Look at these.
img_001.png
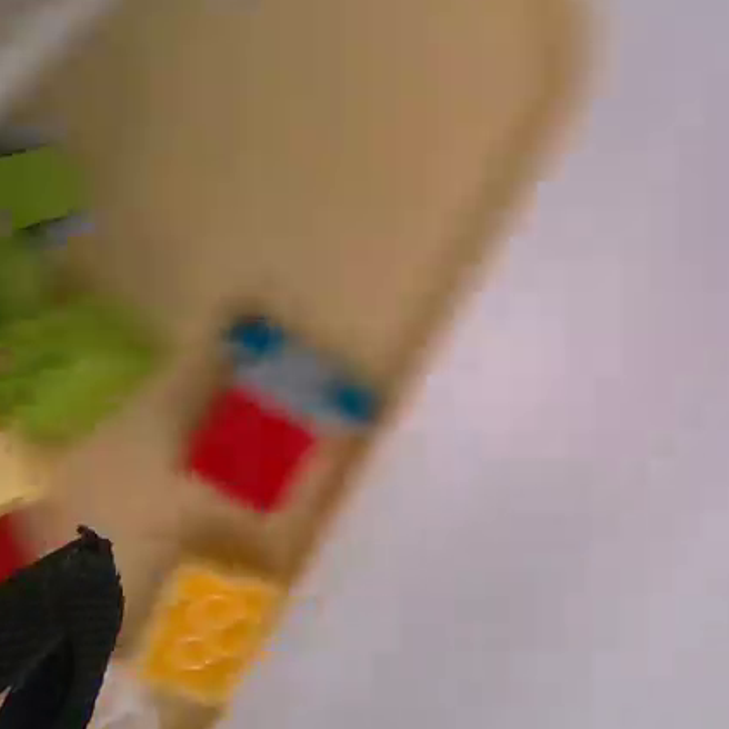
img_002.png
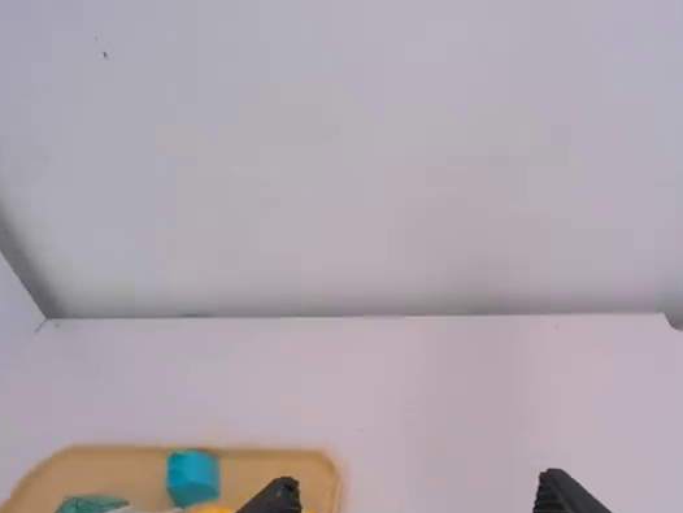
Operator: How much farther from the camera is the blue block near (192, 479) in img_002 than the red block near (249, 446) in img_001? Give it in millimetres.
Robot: 179 mm
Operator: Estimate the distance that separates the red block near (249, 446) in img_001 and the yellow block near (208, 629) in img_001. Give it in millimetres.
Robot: 75 mm
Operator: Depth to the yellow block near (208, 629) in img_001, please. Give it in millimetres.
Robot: 233 mm
